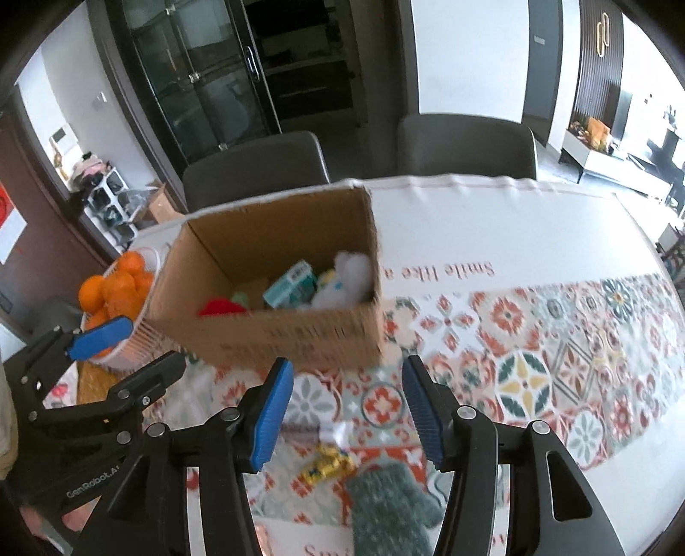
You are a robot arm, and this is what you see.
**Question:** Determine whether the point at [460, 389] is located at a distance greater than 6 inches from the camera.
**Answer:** yes

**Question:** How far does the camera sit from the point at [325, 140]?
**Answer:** It's roughly 85.8 inches from the lens.

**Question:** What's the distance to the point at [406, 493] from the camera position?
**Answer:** It's 8.0 inches away.

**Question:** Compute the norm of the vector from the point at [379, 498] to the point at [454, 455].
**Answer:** Estimated: 8.2 inches.

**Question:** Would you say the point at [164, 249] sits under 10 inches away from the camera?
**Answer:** no

